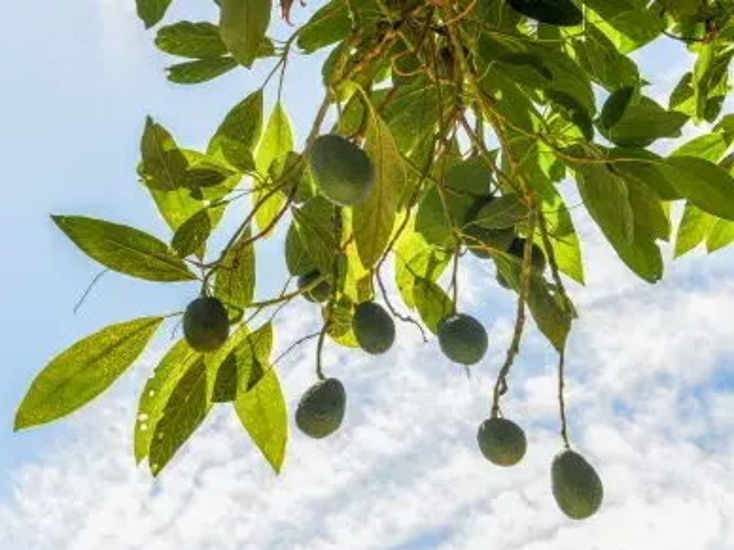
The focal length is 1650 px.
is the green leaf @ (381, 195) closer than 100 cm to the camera nope
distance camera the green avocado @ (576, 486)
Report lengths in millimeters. about 2199 mm
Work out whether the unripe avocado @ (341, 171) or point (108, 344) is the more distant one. point (108, 344)
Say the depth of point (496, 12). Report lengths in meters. about 2.62 m
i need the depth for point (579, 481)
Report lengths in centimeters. about 220 cm
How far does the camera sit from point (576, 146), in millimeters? about 2344 mm
